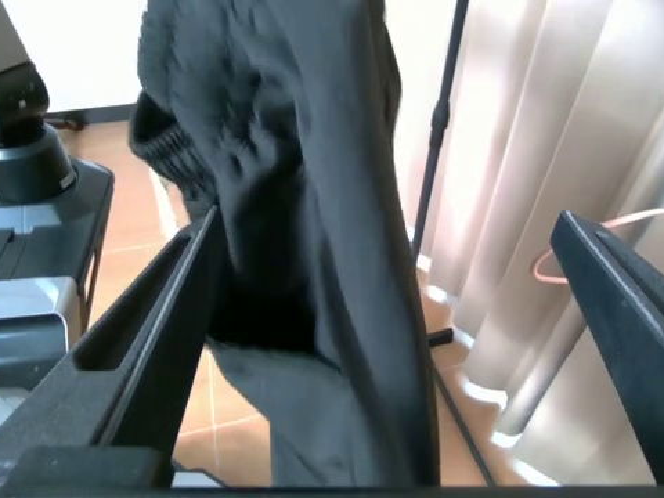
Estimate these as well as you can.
Input: Is distance camera to point (79, 136) smaller than 1.3m?
Output: nope
Input: Is distance camera to point (545, 397) smaller than 0.45m?
Output: nope
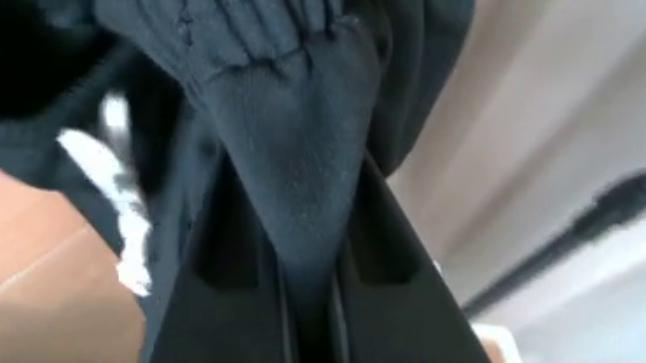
Input: Is distance camera to point (454, 243) smaller than 3m?
Output: yep
Input: Is distance camera to point (479, 168) smaller than 1.7m?
Output: yep
